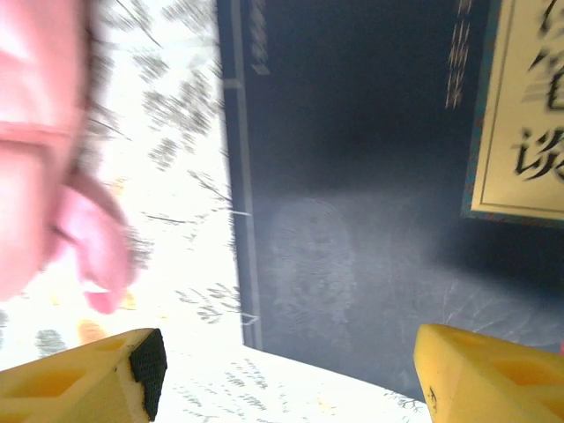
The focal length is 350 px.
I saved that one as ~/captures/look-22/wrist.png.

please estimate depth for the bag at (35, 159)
14.1 centimeters.
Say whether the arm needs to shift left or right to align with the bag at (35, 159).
Left.
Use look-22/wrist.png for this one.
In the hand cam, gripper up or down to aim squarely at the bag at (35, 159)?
Up.
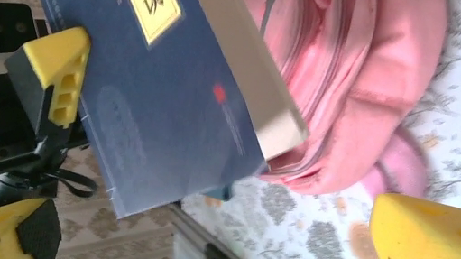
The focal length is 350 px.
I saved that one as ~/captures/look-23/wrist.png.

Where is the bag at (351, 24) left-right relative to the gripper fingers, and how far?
9.9 centimeters right.
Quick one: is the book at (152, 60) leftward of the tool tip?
Yes.
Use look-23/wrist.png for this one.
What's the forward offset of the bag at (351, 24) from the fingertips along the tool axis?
16.8 centimeters.
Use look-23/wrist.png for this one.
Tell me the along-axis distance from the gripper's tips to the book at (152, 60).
9.8 centimeters.
